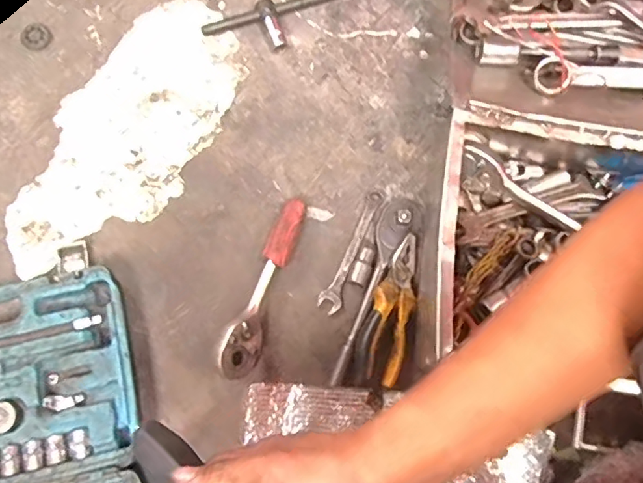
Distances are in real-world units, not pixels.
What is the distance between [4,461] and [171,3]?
1.763ft

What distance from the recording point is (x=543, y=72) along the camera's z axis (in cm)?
54.2

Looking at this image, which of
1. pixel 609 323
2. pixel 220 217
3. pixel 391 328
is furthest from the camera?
pixel 220 217

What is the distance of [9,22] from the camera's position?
0.638m

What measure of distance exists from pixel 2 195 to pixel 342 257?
385 mm

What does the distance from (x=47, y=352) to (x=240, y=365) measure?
0.616 feet

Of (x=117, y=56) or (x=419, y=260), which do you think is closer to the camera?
(x=419, y=260)

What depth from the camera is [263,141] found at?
1.979ft

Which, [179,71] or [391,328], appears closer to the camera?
[391,328]

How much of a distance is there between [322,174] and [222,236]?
0.132 m

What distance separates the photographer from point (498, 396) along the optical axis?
28.6 cm

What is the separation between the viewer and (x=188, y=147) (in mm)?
600

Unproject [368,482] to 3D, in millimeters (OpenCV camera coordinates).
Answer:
(26, 135, 293)

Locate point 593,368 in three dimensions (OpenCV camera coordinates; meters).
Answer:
(0.141, 0.065, 0.269)

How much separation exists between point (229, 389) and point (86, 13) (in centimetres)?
48.7

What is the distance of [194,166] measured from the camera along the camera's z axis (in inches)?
23.38

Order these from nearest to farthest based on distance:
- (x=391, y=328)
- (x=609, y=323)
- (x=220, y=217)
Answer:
(x=609, y=323) < (x=391, y=328) < (x=220, y=217)

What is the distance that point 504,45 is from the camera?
536mm

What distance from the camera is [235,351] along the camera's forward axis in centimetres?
51.2

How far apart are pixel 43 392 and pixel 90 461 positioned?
0.083 m

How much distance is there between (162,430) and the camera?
36.0 centimetres

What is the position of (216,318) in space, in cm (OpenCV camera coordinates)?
(-11.1, 8.2, 55.5)

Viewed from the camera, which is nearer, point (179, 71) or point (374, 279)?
point (374, 279)
